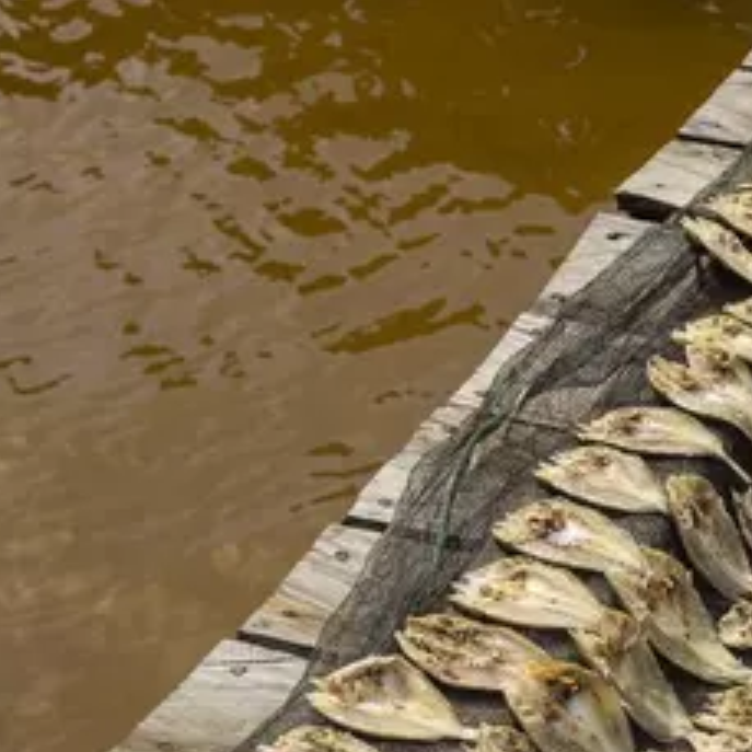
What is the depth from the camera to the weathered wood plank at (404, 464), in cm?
418.0
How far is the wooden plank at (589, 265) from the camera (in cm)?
491.4
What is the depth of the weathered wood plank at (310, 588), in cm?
380.1
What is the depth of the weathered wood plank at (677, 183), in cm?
515.6
